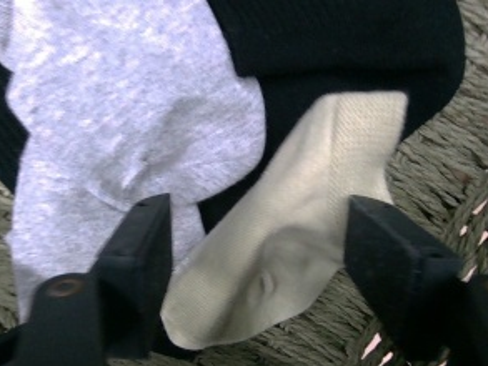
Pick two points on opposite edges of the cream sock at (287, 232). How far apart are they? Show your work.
Actual span ≈ 9.3 cm
Endpoints: (192, 349), (403, 93)
Apparent span = √((403 − 192)² + (349 − 93)²) = 332 px
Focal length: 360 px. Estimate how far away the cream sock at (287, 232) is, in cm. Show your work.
Depth = focal length × actual span ÷ apparent span = 360 × 9.3 ÷ 332 = 10.1 cm
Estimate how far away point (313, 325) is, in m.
0.16
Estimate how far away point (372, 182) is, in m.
0.09
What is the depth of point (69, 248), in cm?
12.8
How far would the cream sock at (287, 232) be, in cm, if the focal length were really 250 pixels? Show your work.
Depth = focal length × actual span ÷ apparent span = 250 × 9.3 ÷ 332 = 7.0 cm
